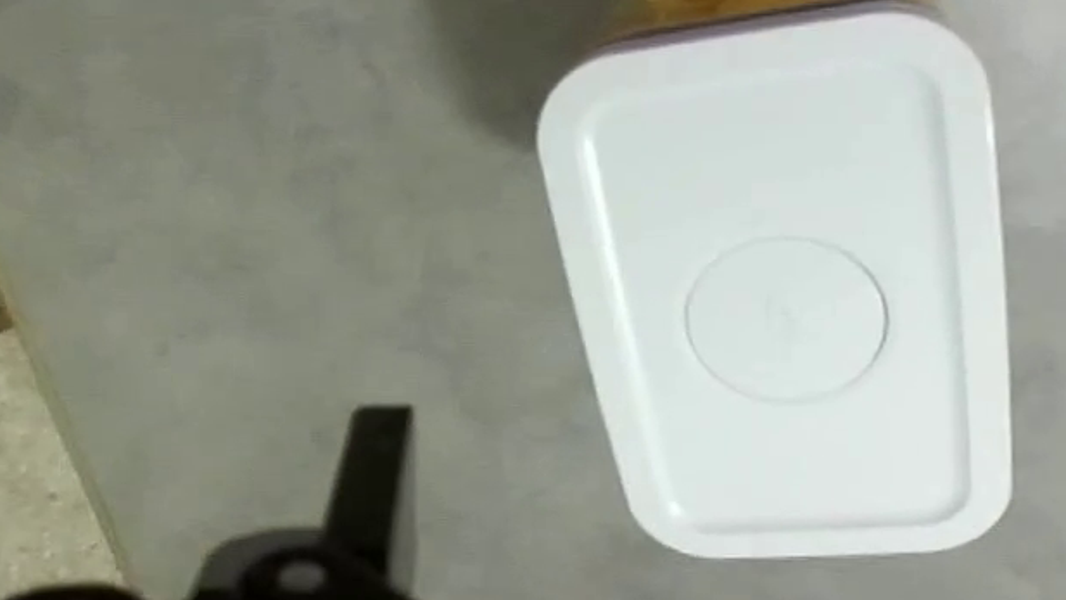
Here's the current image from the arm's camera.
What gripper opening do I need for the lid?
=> ~10.7 cm
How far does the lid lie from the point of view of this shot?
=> ~34.8 cm
